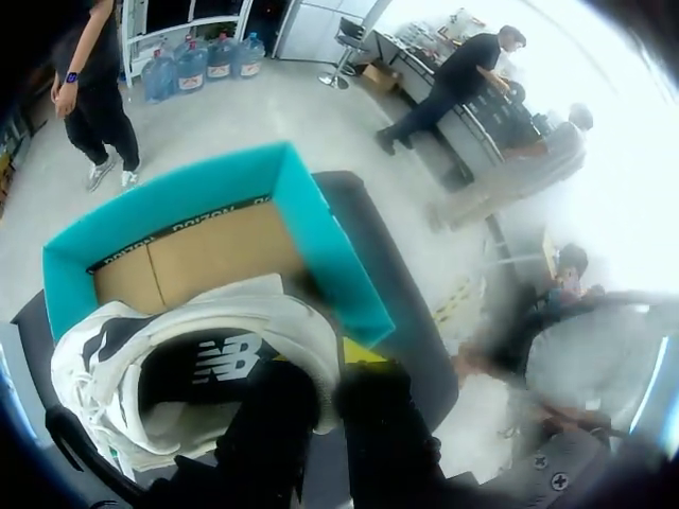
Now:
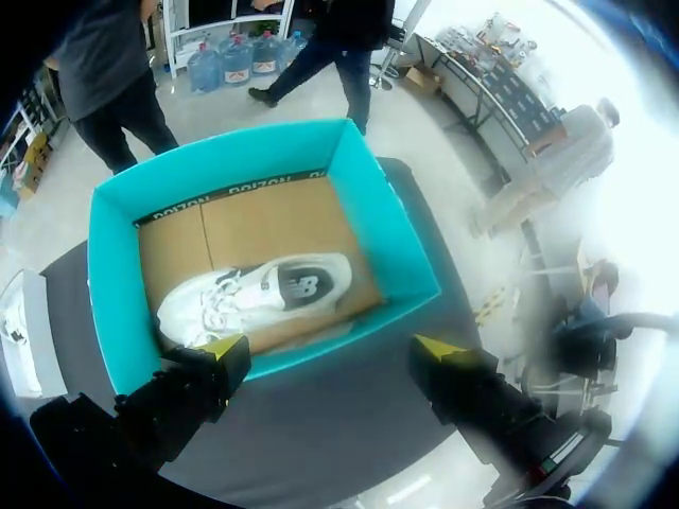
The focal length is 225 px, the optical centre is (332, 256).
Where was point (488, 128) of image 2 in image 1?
[447, 122]
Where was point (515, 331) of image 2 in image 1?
[484, 320]
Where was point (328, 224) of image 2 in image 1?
[275, 253]
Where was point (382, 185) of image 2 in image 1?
[325, 216]
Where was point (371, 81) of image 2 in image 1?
[327, 80]
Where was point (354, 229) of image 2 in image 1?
[302, 256]
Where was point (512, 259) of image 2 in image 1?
[476, 250]
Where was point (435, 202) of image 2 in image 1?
[393, 200]
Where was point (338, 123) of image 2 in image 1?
[278, 150]
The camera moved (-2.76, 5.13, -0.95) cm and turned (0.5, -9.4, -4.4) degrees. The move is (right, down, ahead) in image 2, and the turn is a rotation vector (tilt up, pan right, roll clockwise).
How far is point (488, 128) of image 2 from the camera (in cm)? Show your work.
Same point in image 1: (447, 122)
Lens distortion: too large to triangulate
Depth by eye: about 190.2 cm
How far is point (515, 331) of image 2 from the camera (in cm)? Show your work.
Same point in image 1: (484, 320)
Lens distortion: too large to triangulate
Depth by eye: about 148.4 cm
